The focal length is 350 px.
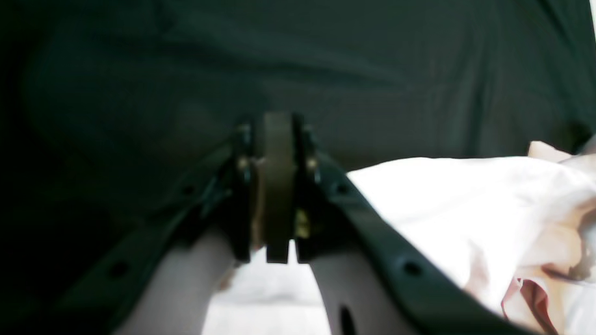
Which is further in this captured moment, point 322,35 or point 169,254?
point 322,35

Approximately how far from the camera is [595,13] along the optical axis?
26.80 inches

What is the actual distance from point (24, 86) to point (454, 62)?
1.383ft

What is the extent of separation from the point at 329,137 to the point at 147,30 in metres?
0.176

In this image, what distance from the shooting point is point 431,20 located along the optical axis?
0.411 m

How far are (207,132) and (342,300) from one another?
0.215 meters

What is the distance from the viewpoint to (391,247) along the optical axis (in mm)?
69

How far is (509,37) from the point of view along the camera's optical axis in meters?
0.485

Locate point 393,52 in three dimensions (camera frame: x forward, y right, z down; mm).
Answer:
(376, 99, -122)

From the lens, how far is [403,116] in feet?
1.219

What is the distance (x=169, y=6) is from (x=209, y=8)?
0.107ft

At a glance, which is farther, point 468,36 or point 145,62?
point 468,36

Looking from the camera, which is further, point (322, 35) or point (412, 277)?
point (322, 35)

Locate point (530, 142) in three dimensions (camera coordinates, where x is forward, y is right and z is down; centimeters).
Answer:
(47.5, 29.5, -3.3)

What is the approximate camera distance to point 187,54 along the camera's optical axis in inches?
10.67

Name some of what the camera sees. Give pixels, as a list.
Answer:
- T-shirt [463,208]

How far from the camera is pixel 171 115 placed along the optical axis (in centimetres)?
26.0

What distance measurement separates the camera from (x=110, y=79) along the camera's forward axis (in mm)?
243
